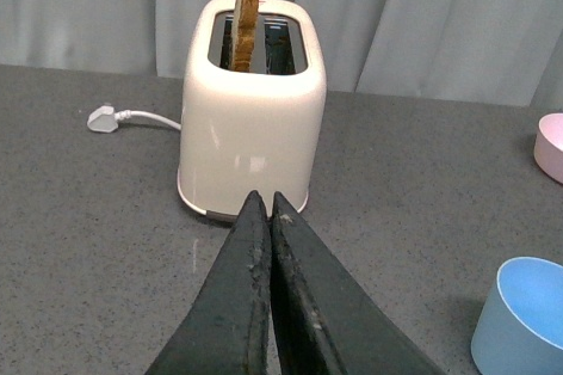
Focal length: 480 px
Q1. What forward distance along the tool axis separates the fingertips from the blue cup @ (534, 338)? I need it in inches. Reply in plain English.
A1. 4.5 in.

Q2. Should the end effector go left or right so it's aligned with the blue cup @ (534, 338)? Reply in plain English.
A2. Right for the blue cup @ (534, 338).

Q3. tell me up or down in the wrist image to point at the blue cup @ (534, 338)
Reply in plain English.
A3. The answer is down.

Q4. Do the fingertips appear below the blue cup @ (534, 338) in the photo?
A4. No.

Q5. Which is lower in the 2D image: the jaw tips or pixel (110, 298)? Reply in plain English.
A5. In the 2D image, pixel (110, 298) appears lower than the jaw tips.

